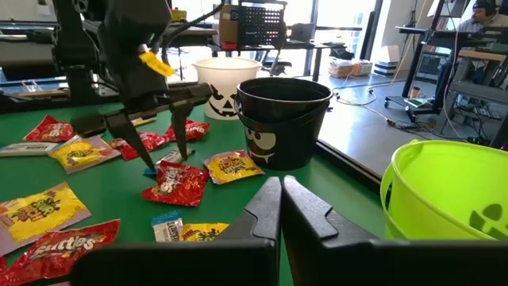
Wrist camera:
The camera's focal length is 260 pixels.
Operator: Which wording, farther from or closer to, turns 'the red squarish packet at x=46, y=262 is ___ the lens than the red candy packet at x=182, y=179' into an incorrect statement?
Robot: farther from
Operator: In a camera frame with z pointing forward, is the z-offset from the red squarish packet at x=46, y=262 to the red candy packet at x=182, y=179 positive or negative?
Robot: positive
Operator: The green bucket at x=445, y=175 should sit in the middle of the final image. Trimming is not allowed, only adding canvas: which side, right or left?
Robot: right
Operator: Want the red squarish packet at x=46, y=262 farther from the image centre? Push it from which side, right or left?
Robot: right
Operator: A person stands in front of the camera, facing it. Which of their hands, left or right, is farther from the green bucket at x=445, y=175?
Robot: right
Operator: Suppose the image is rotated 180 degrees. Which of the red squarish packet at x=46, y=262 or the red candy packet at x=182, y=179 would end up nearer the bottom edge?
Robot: the red candy packet
